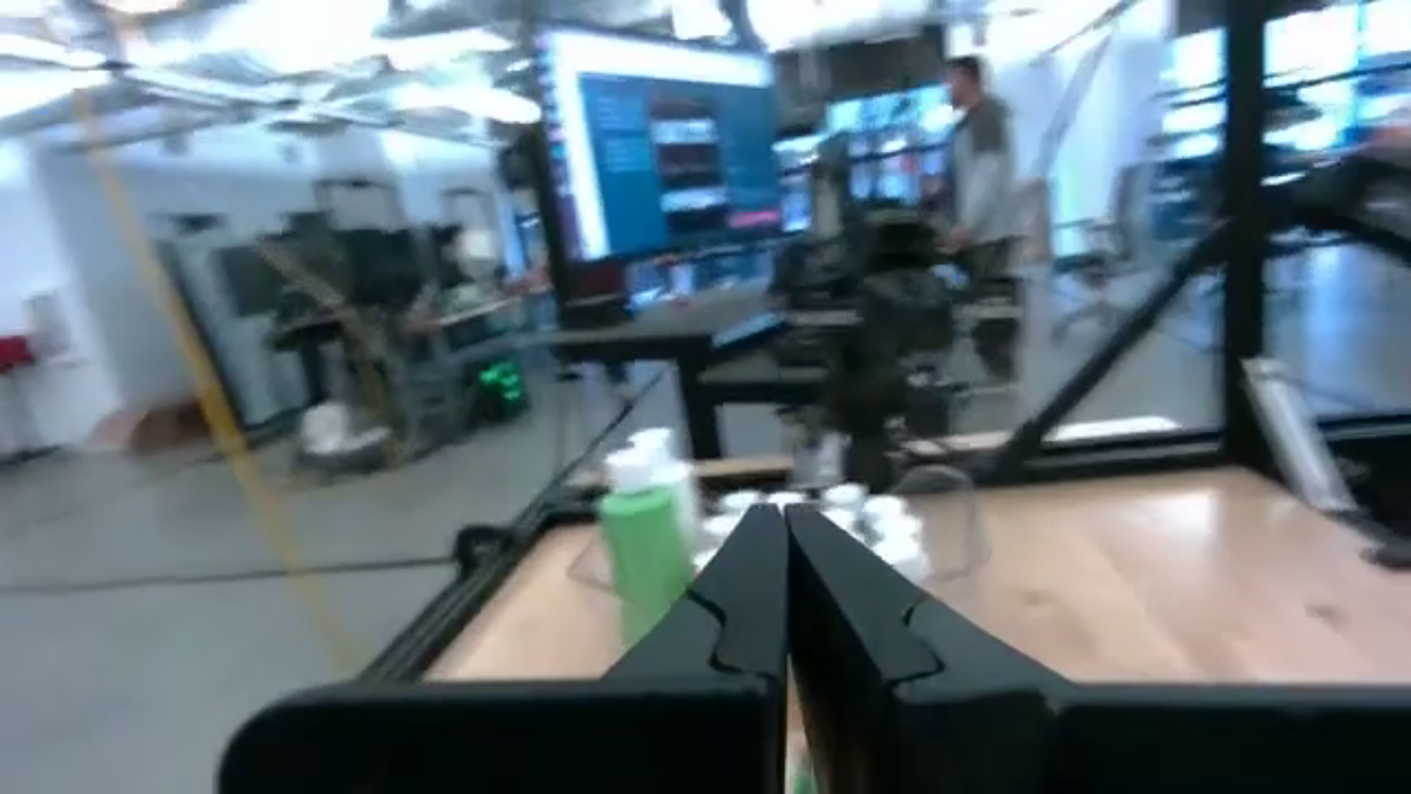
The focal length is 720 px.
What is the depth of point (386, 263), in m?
4.60
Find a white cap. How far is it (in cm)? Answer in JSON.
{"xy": [629, 462], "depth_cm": 46.5}
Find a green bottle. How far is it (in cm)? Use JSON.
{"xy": [640, 517], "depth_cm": 45.4}
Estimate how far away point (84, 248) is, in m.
4.95
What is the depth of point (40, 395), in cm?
495.1
